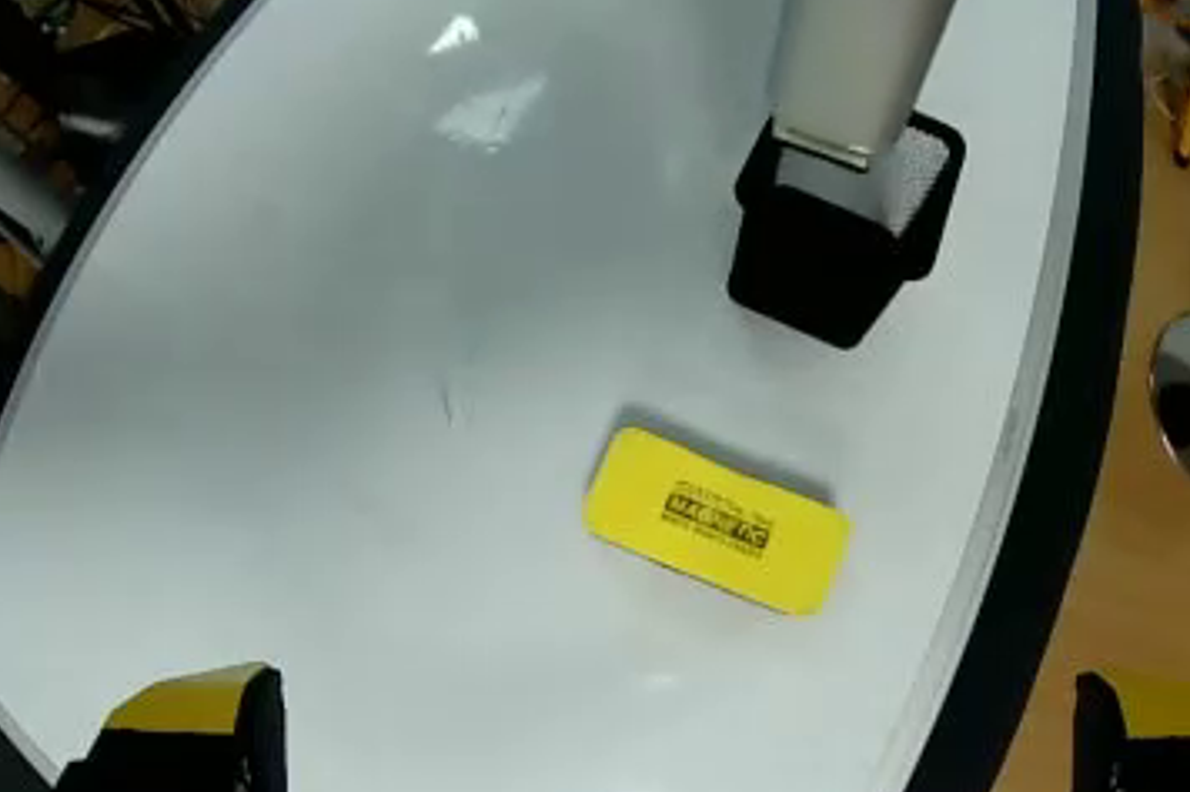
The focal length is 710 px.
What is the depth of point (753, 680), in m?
0.297
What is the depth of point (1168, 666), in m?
1.016
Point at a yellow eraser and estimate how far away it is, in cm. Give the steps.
Location: (763, 543)
Opposite edges: (599, 475), (834, 571)
Apparent span = sqrt((834 - 599)^2 + (571 - 475)^2) = 254 px
Physical span: about 10.8 cm
Distance from the camera = focal length * physical span / apparent span = 710 * 10.8 / 254 = 30.2 cm
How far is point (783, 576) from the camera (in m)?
0.284
